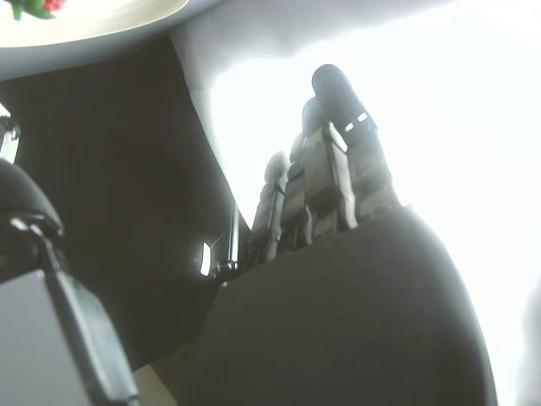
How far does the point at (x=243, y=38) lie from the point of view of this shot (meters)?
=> Depth: 0.457 meters.
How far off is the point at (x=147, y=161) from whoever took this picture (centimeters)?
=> Roughly 76.8 centimeters.
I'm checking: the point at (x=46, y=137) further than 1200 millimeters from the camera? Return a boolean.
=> False
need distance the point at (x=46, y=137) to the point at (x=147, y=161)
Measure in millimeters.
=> They're about 236 millimeters apart.
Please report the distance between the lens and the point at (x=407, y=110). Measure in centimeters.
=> Somewhere near 34.7 centimeters.
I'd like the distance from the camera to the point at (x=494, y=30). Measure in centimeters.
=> That's 27.0 centimeters.
